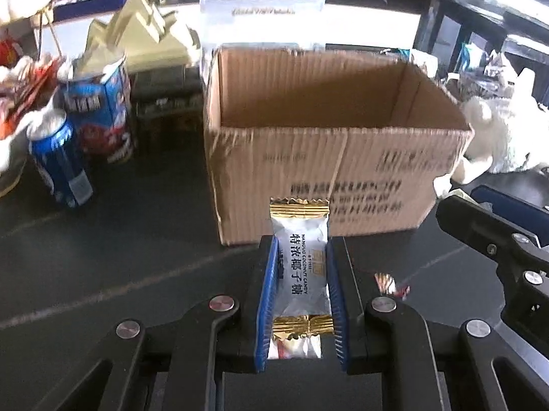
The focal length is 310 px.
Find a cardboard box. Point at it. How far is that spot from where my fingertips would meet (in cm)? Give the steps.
Where the fingertips would meet: pixel (301, 248), depth: about 13.1 cm
Cardboard box: pixel (385, 141), depth: about 23.8 cm
Ahead = object depth - fingertip depth = 23.8 - 13.1 = 10.7 cm
Right of the fingertips: about 6.6 cm
Down from the fingertips: about -5.5 cm
Distance = sqrt(ahead^2 + right^2 + down^2) = sqrt(10.7^2 + 6.6^2 + (-5.5)^2) = 13.7 cm
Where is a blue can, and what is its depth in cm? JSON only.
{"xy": [56, 153], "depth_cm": 25.5}
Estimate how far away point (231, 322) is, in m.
0.072
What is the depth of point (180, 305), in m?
0.254
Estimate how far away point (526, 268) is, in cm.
8.7
